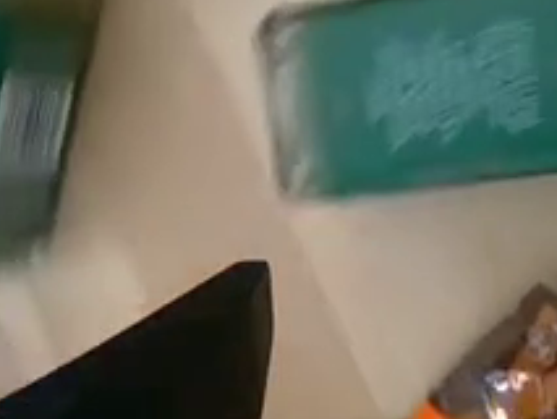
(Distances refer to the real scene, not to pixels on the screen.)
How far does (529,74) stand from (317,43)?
44 mm

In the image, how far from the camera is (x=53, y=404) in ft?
0.235

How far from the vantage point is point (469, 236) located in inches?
8.22

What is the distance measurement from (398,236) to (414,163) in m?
0.049

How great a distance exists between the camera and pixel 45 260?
0.835 ft

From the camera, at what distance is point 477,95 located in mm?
162

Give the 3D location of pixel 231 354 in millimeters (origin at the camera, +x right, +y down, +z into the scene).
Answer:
(-4, 15, 90)

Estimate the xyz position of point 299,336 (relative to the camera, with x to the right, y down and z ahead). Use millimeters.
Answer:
(7, 33, 228)

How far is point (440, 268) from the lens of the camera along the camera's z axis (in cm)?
21.2

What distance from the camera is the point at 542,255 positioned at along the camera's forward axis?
202mm

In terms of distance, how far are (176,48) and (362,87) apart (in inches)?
3.12

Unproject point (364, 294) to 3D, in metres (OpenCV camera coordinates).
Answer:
(0.023, 0.022, 0.220)

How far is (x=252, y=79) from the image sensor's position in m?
0.227

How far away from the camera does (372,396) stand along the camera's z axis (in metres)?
0.222

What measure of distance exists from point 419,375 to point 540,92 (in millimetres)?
89

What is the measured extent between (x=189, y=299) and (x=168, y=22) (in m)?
0.153

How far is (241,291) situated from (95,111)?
16.0 centimetres

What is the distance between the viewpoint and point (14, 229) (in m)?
0.232
